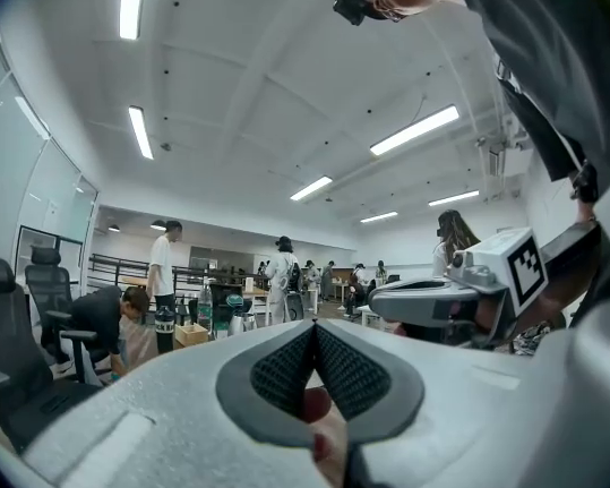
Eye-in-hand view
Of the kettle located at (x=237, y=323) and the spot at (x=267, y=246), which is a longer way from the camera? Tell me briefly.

Looks like the spot at (x=267, y=246).

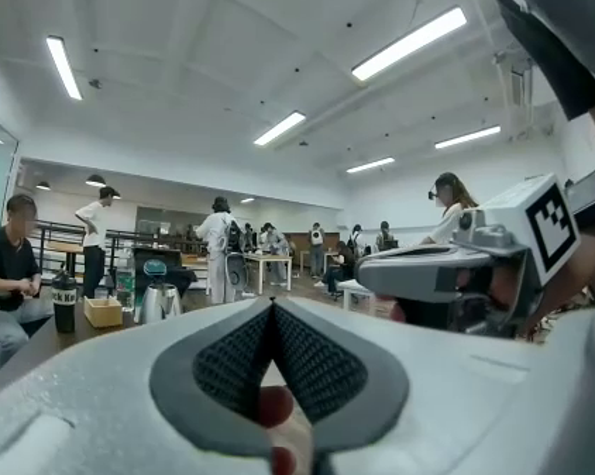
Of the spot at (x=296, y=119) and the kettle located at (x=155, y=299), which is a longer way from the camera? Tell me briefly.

Looks like the spot at (x=296, y=119).

